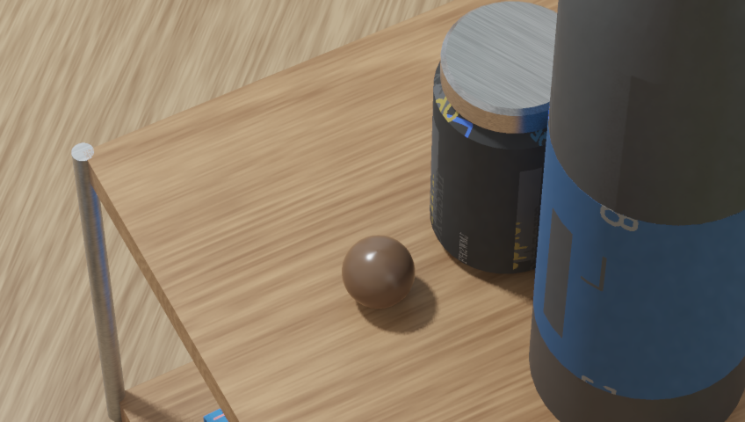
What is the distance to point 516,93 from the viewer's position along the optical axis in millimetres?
1104

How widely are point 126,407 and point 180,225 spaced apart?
19.9cm

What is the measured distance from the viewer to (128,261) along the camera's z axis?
4.753ft

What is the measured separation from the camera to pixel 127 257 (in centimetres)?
145.0

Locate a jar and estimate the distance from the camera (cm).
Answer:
(492, 134), 111.4 cm

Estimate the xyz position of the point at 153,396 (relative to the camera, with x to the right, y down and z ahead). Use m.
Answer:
(-0.104, 0.088, 1.383)

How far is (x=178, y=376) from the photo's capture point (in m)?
1.390

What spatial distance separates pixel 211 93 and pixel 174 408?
203 mm

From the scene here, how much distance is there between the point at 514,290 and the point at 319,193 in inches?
3.69

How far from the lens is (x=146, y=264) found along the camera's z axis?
1.196 m

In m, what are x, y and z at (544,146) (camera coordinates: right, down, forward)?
(0.066, -0.025, 1.116)

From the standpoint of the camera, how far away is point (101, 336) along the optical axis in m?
1.334

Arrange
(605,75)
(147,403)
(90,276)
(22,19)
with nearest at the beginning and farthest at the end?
1. (605,75)
2. (90,276)
3. (147,403)
4. (22,19)

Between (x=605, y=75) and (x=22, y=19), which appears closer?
(x=605, y=75)

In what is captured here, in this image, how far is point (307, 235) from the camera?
47.30 inches

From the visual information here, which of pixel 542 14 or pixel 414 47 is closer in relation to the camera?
pixel 542 14

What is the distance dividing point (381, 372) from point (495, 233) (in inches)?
2.82

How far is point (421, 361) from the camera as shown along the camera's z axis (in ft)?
3.824
